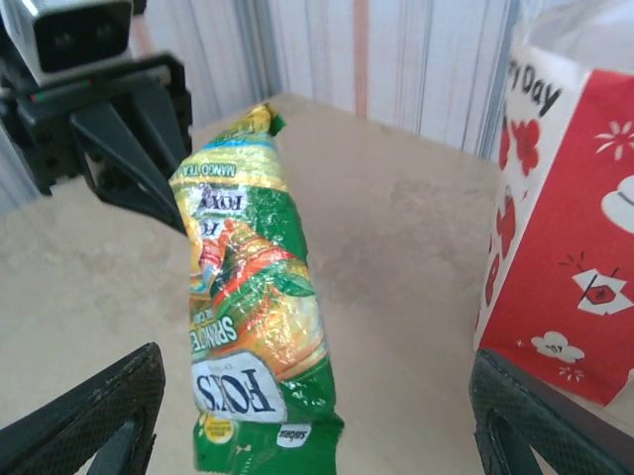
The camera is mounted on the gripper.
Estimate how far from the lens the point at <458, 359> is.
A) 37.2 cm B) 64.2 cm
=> A
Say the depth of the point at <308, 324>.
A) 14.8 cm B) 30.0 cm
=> A
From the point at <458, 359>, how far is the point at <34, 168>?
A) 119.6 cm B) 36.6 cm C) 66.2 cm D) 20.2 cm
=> B
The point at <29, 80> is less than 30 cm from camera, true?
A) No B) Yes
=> B
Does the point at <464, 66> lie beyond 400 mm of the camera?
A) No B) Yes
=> B
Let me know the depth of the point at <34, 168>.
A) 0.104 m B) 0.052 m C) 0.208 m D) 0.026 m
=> C
